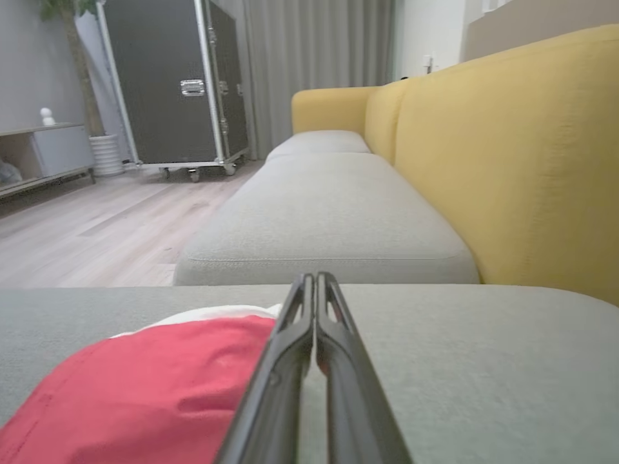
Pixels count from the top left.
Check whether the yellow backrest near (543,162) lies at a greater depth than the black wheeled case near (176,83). No.
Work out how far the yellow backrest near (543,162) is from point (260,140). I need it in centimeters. They're about 330.8 cm apart.
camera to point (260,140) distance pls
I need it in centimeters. 351.9 cm or so.
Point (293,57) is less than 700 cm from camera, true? Yes.
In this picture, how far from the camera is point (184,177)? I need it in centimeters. Approximately 278.3 cm.
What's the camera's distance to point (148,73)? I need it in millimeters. That's 2328 mm.
